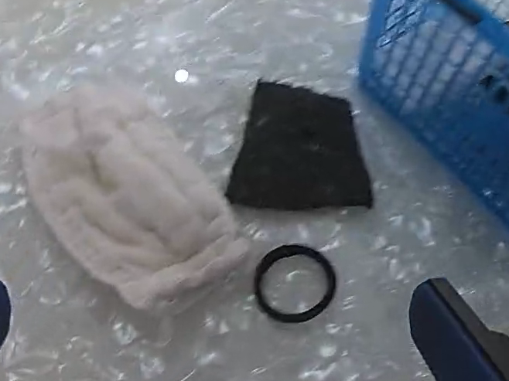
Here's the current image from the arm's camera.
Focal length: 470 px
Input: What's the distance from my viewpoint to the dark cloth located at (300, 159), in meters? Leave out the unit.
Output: 0.289
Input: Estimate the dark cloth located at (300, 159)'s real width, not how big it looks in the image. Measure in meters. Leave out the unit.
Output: 0.078
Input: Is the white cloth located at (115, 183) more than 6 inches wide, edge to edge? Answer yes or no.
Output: No
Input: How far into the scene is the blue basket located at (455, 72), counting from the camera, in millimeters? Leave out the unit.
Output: 239
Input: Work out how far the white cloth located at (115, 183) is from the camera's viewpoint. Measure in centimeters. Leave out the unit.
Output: 26.1
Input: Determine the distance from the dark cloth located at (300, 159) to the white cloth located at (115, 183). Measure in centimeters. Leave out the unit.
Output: 11.3
